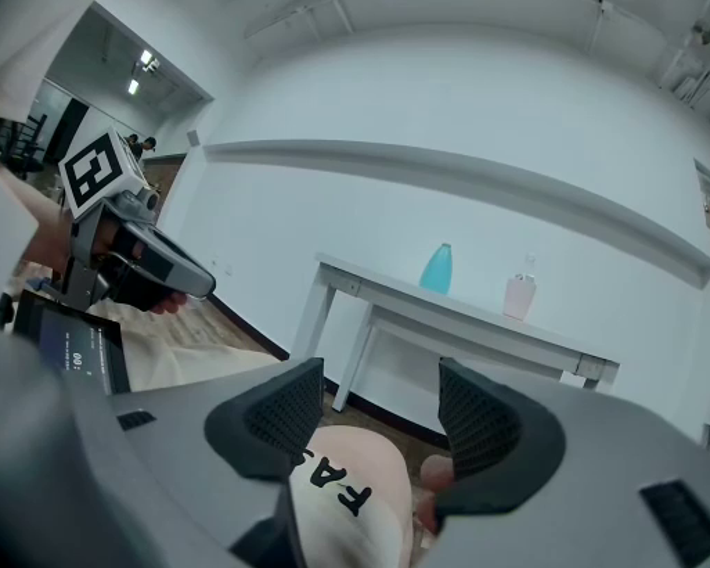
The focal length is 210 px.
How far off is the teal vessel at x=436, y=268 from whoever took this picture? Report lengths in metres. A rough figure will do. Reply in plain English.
From the lens, the teal vessel at x=436, y=268 is about 0.52 metres away.
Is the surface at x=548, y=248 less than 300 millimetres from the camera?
No
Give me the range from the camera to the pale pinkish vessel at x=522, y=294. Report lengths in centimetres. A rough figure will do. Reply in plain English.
The distance between the lens and the pale pinkish vessel at x=522, y=294 is 43 centimetres.
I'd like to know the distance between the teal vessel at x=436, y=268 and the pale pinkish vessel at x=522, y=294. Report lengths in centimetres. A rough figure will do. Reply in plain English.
A straight line from the teal vessel at x=436, y=268 to the pale pinkish vessel at x=522, y=294 would be 23 centimetres long.
